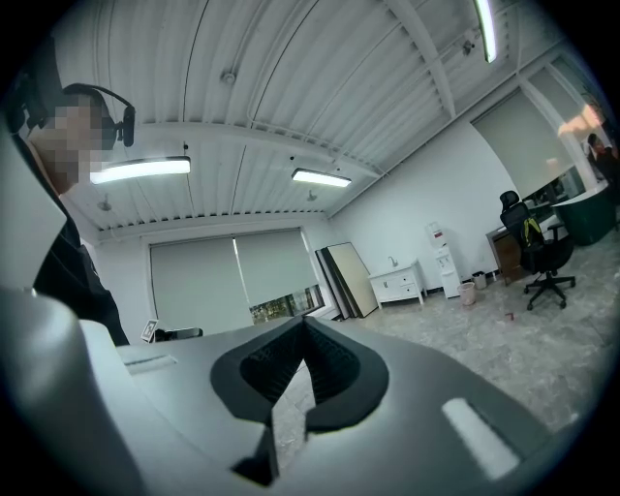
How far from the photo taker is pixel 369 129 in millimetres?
1760

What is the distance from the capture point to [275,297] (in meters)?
3.004

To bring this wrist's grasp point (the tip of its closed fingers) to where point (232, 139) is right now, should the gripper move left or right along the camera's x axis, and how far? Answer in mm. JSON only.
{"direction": "left", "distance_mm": 768}

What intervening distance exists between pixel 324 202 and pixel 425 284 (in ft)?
10.138

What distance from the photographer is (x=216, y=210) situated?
250.9 centimetres

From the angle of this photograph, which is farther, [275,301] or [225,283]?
[275,301]

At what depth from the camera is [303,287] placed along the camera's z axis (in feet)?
11.238

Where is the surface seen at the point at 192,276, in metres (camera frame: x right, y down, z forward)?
(-2.185, 0.573, 2.315)

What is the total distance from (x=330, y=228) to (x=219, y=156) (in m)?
3.448

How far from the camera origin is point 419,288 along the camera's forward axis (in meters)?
2.357

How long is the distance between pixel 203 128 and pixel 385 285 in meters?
3.795

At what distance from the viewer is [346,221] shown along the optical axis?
4.042 meters

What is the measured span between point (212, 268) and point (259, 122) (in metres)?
2.590

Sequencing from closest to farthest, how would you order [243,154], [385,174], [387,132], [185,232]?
[243,154]
[387,132]
[185,232]
[385,174]

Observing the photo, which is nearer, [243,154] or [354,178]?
[243,154]

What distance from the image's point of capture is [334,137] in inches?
71.08

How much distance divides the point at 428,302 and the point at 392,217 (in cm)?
189.5

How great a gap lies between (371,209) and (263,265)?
287.9cm

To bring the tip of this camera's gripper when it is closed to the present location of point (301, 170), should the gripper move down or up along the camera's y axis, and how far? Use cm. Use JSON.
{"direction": "up", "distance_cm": 106.8}

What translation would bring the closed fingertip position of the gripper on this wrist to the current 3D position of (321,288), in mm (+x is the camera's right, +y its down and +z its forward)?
(344, 1022, 3547)

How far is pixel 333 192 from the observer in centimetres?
340.0

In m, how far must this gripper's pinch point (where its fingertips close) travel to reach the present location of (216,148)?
2.070

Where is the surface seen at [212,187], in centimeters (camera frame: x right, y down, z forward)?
(-147.0, -91.0, 193.6)

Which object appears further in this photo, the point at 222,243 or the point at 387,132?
the point at 222,243

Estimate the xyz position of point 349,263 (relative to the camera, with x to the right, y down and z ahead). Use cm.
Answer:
(102.4, 41.5, 353.9)

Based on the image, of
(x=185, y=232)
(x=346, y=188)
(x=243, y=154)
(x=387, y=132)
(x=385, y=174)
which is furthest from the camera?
(x=346, y=188)

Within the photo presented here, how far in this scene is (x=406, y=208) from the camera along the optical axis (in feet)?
8.767
